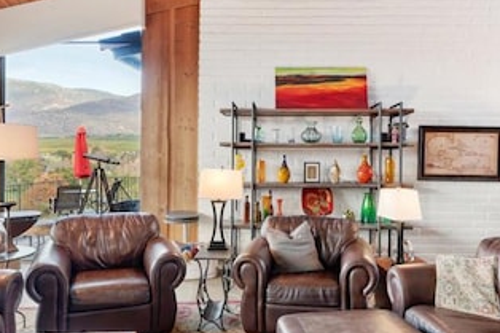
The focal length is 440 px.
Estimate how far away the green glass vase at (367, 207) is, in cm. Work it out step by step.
Endpoints: (368, 191), (367, 224)
Actual size: about 33.5 cm
Size in the image = sqrt((368 - 367)^2 + (224 - 191)^2) = 33 px
Distance from the camera = focal length * actual size / size in the image = 440 * 33.5 / 33 = 446.7 cm
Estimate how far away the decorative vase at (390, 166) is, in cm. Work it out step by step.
Endpoints: (390, 152), (390, 185)
Actual size: about 34.2 cm
Size in the image = 185 - 152 = 33 px
Distance from the camera = focal length * actual size / size in the image = 440 * 34.2 / 33 = 456.0 cm
